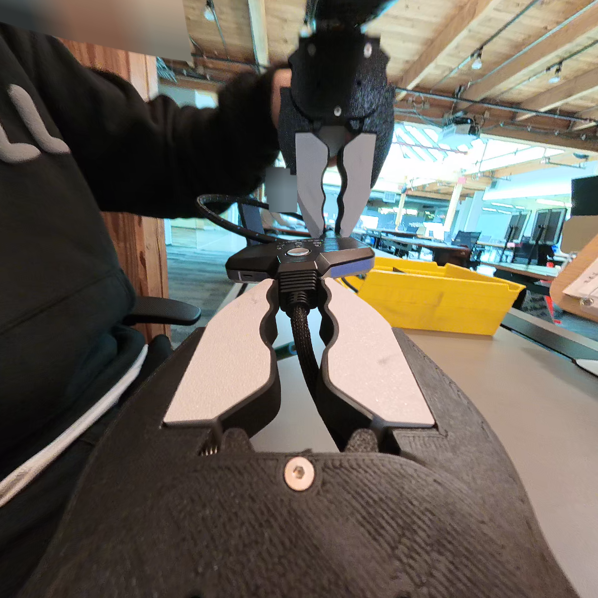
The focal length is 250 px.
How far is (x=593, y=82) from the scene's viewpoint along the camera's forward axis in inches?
145.35

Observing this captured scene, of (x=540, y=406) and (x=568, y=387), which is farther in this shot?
(x=568, y=387)

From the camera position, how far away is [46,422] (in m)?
0.212

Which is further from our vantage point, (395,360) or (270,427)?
(270,427)

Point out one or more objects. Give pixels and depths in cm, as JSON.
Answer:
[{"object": "black hoodie", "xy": [64, 226], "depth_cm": 24.6}, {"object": "yellow bin", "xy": [430, 301], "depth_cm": 43.2}, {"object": "chair armrest", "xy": [168, 312], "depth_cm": 47.8}, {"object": "grey table", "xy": [485, 388], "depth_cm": 30.5}]

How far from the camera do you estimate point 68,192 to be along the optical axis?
25.7cm

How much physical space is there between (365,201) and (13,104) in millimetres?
321

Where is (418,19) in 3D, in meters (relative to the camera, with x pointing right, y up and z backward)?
(1.520, 3.570, -3.201)

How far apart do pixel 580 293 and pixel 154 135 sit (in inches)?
24.54

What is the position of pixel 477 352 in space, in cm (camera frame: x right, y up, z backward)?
(28.6, -8.5, -40.1)

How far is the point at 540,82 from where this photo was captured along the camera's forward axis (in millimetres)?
4078

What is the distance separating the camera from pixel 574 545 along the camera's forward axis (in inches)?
6.03

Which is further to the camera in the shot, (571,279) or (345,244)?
(571,279)

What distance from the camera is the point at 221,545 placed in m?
0.041

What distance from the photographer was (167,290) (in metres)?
0.980

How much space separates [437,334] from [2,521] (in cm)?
54.2

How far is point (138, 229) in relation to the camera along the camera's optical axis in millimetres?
764

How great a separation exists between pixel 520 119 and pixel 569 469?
23.335 ft
